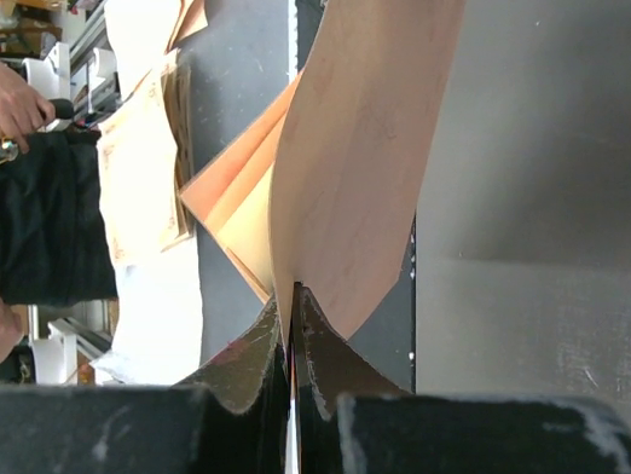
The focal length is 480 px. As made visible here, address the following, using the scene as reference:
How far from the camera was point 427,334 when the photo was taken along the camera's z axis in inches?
11.89

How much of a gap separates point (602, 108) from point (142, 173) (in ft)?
1.575

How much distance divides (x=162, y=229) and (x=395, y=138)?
1.357ft

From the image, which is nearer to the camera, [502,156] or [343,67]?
[343,67]

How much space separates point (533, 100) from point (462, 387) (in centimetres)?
16.7

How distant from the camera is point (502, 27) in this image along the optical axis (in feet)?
0.844

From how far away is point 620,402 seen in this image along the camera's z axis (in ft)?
0.720

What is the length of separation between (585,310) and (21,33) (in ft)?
17.128

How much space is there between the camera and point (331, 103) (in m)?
0.133

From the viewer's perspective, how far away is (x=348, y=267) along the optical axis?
168 mm

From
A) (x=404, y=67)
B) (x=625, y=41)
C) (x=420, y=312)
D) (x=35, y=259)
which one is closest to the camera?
(x=404, y=67)

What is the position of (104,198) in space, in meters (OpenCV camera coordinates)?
(-0.301, -0.054, 0.667)

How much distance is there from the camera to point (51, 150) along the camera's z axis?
0.867 metres

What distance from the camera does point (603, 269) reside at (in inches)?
8.79

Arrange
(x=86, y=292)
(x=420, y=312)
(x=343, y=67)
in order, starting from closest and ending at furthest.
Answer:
(x=343, y=67)
(x=420, y=312)
(x=86, y=292)

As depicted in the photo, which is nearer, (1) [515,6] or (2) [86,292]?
(1) [515,6]

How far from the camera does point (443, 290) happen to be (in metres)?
0.292

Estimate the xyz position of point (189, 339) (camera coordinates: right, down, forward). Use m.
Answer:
(-0.147, 0.118, 0.546)

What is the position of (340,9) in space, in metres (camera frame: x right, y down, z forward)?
(0.007, -0.061, 0.126)

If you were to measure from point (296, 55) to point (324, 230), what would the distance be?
0.278m

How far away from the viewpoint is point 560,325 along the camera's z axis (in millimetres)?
239

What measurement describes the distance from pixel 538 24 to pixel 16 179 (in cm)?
86.1
